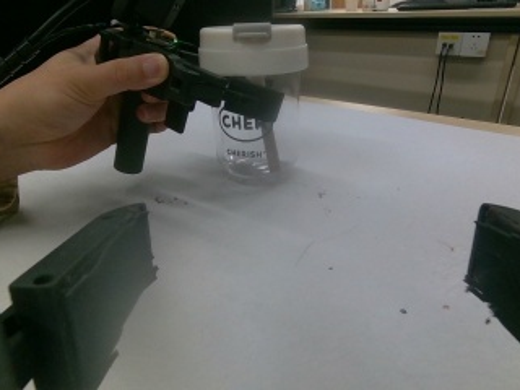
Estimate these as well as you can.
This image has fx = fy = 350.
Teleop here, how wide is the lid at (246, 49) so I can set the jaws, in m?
0.034 meters
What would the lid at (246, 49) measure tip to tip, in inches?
3.1 inches
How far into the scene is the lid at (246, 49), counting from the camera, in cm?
24.4 centimeters
